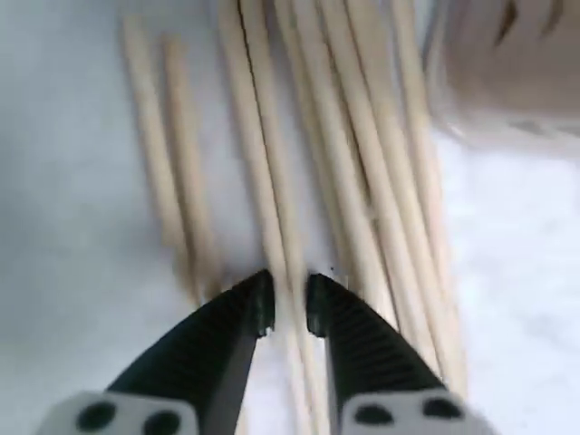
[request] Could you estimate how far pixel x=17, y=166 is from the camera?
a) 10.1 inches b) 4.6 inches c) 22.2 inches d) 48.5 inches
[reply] b)
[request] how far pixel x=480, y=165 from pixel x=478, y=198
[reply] 0.4 inches
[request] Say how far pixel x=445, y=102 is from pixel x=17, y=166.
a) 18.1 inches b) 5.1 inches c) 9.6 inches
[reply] b)
